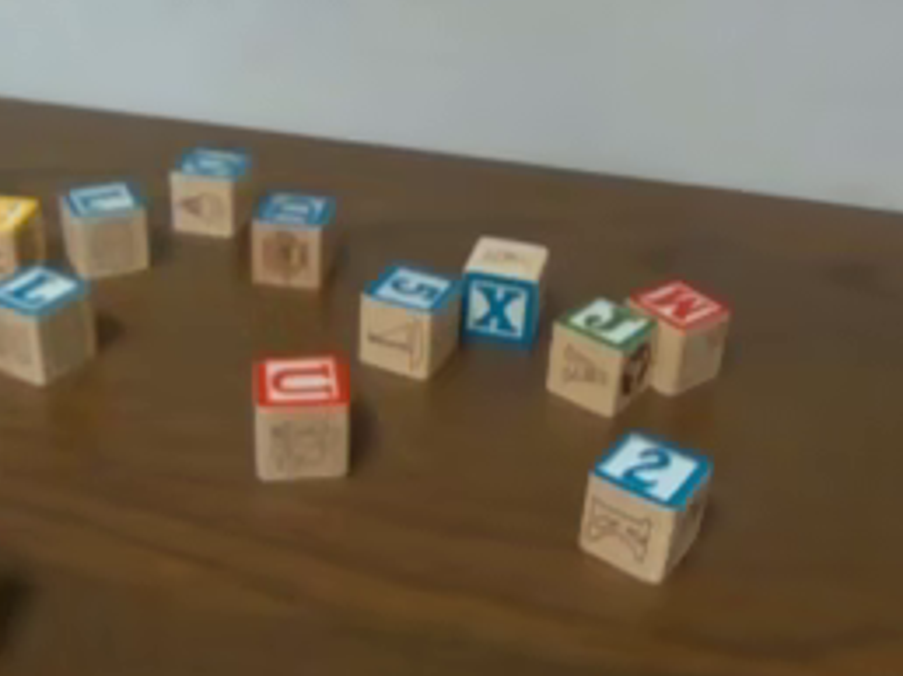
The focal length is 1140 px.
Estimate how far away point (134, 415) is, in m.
0.408
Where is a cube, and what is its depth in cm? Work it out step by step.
Location: (652, 478)
Opposite edges: (620, 567), (667, 443)
Apparent size = sqrt((667 - 620)^2 + (567 - 443)^2) = 133 px
Physical size ≈ 4.1 cm
Distance = focal length * physical size / apparent size = 1140 * 4.1 / 133 = 35.1 cm
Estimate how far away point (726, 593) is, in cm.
34.6
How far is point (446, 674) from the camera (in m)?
0.314
